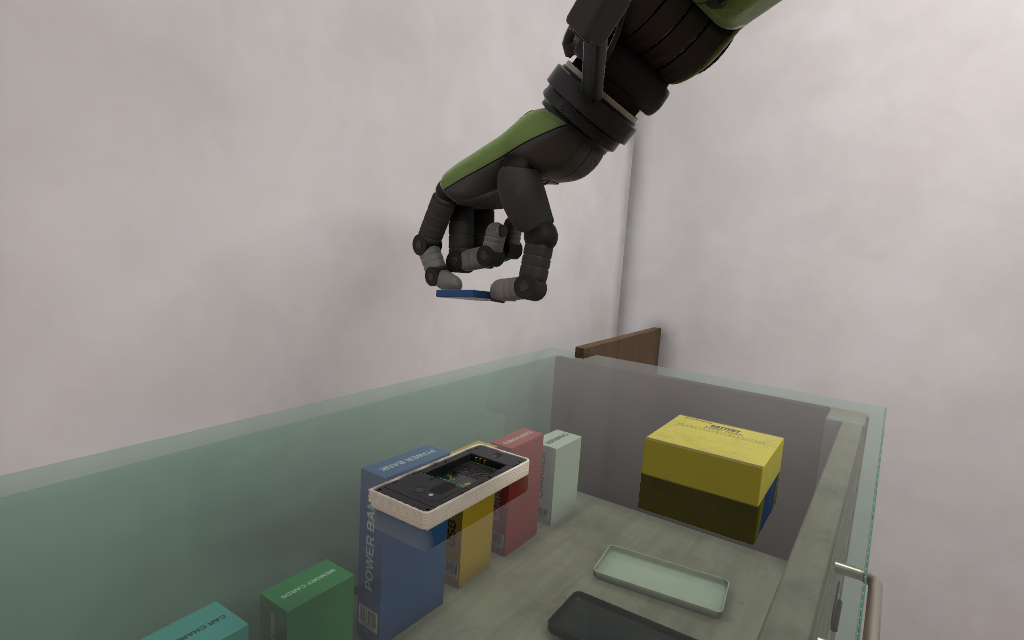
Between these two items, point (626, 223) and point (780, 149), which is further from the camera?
point (626, 223)

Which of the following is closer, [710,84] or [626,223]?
[710,84]

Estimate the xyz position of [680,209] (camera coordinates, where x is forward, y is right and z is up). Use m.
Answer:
(1.223, 0.361, 0.237)

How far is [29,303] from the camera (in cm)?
42.4

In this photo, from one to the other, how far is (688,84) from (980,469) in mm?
888

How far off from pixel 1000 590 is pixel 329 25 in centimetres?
133.0

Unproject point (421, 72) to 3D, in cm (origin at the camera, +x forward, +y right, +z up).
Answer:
(71.7, -11.4, 31.1)

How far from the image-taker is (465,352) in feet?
2.842

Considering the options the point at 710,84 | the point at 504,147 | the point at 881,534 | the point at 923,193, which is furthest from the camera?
the point at 710,84

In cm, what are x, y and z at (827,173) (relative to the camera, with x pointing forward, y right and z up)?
(106.4, 58.8, 27.3)

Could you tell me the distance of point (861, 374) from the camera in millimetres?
1059

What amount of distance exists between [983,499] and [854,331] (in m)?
0.341

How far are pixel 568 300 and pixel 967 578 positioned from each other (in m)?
0.847

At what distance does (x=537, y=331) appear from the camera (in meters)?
1.033

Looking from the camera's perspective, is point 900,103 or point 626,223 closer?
point 900,103

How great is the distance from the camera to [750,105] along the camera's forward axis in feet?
3.705

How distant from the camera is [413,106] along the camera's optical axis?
2.341 ft

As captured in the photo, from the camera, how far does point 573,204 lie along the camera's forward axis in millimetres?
1082

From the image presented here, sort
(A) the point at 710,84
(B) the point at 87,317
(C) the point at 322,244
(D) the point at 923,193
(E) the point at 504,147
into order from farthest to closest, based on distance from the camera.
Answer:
(A) the point at 710,84 > (D) the point at 923,193 > (C) the point at 322,244 > (B) the point at 87,317 > (E) the point at 504,147

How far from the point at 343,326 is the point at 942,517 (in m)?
1.069

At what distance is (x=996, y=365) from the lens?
3.113ft

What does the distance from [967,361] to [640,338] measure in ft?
1.800

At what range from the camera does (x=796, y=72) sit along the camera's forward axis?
1.080m
